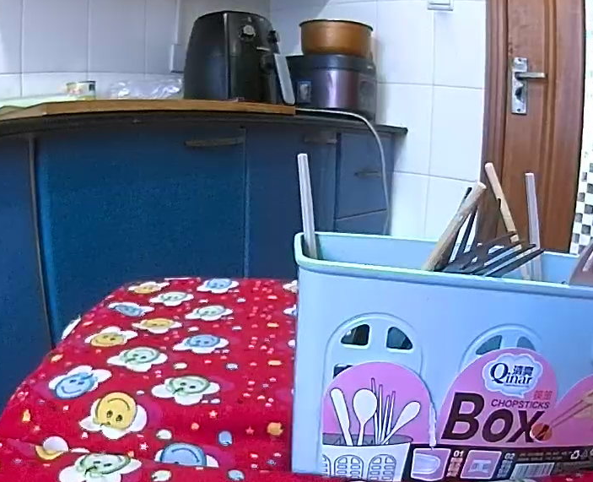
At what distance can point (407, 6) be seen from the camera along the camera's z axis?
1.587 m

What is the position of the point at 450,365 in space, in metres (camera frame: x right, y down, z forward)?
(0.069, 0.054, 0.221)

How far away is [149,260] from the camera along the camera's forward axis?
862 mm

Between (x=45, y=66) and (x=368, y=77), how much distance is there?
0.922 m

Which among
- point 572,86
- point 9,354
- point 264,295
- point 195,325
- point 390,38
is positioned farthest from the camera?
point 390,38

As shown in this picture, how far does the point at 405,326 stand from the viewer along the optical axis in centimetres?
21.9

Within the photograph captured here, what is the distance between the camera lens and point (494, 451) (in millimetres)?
231

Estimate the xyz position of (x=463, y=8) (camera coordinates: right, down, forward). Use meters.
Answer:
(0.521, -0.767, 1.492)

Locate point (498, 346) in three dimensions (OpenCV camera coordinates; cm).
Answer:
(9.1, 4.4, 21.9)

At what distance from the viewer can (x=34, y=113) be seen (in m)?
0.630

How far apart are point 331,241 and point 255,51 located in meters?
1.148

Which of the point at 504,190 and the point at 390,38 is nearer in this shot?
the point at 504,190

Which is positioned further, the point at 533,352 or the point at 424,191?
the point at 424,191

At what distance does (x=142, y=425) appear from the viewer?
0.288m

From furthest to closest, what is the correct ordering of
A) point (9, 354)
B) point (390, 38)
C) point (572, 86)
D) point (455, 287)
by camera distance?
point (390, 38) → point (572, 86) → point (9, 354) → point (455, 287)

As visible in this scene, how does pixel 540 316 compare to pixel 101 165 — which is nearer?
pixel 540 316

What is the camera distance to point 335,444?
0.233 metres

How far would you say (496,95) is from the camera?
1.487 meters

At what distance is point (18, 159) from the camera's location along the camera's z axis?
0.631 m

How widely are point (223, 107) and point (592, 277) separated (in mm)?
806

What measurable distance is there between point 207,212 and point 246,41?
1.850 feet

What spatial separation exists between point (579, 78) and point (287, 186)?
950 millimetres

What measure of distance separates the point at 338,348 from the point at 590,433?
0.492 feet
